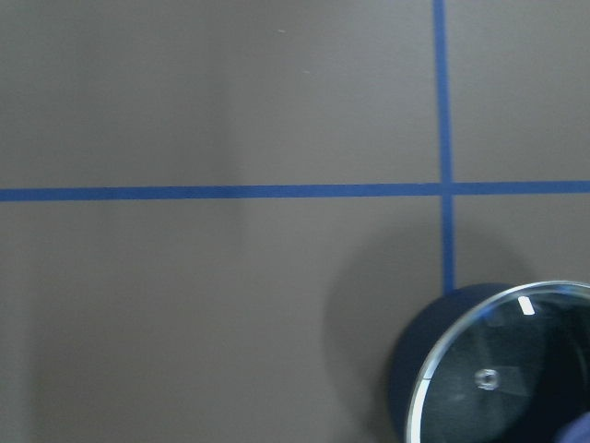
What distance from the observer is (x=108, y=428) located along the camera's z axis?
1.074 ft

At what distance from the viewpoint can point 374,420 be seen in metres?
0.33

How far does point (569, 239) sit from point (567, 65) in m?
0.14

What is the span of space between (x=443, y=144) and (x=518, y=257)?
10.9 centimetres

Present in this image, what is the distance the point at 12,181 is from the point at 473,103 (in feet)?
1.23

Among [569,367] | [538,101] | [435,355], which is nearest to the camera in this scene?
[435,355]

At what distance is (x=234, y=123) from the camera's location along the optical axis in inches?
13.52

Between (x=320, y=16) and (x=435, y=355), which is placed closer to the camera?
(x=435, y=355)

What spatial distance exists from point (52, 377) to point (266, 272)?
18.4 cm

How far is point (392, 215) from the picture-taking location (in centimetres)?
34.2

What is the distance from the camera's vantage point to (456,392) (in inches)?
12.73

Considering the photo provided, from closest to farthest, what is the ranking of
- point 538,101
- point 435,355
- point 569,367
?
1. point 435,355
2. point 569,367
3. point 538,101

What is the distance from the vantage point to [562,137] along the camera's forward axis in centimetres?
34.8

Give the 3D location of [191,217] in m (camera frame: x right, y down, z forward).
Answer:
(-0.082, -0.005, 0.338)

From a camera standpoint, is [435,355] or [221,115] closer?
[435,355]

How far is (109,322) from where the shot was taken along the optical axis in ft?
1.09

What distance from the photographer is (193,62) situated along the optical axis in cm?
34.5

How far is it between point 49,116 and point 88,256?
0.380 feet

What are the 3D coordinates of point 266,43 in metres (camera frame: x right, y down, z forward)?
(-0.023, -0.146, 0.347)

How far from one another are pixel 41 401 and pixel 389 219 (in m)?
0.30

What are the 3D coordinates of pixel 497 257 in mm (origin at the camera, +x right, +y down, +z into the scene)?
(162, 27, 342)

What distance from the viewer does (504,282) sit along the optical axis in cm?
34.1

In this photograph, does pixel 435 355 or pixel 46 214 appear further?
pixel 46 214
